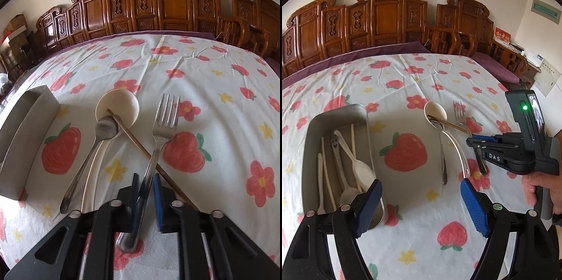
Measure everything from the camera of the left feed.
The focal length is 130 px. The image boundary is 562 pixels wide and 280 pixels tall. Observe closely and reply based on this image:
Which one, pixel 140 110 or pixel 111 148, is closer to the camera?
pixel 111 148

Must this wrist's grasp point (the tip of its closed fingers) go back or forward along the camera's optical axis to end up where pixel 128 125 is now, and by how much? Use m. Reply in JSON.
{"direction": "forward", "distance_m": 0.031}

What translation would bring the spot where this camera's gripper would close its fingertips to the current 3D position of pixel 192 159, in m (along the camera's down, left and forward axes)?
(-0.021, -0.048, 0.004)

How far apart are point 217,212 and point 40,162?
8.95 inches

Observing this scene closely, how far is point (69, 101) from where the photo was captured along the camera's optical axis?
220mm

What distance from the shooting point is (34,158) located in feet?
0.55

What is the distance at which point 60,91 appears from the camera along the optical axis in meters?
0.25

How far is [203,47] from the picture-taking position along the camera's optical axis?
0.917 ft

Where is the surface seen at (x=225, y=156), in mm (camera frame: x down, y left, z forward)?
(17, -96, 126)

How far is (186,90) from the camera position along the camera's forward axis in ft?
0.61

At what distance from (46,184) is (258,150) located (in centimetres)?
28.6

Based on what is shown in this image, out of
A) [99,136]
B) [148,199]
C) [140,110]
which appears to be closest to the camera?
[148,199]

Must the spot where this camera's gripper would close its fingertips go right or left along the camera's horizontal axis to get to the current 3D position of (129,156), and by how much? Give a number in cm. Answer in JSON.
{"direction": "left", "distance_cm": 1.9}

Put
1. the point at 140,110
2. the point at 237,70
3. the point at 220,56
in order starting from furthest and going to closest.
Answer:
the point at 220,56
the point at 237,70
the point at 140,110

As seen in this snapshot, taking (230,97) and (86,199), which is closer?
(86,199)

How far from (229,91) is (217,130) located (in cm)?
9.8

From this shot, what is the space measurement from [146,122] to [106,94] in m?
0.06

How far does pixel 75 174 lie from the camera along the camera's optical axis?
0.468 ft

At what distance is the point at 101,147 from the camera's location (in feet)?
0.51

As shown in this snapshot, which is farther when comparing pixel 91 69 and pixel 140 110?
pixel 91 69

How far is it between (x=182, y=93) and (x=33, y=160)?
262 mm

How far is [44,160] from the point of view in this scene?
16.2 centimetres

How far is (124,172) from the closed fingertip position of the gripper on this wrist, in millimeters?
26

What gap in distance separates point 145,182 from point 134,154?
3.7 cm

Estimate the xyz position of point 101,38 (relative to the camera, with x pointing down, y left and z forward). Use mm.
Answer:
(-868, 335, 850)

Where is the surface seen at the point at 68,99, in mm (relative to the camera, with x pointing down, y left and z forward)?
(-79, 140, 225)

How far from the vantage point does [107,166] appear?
14.2cm
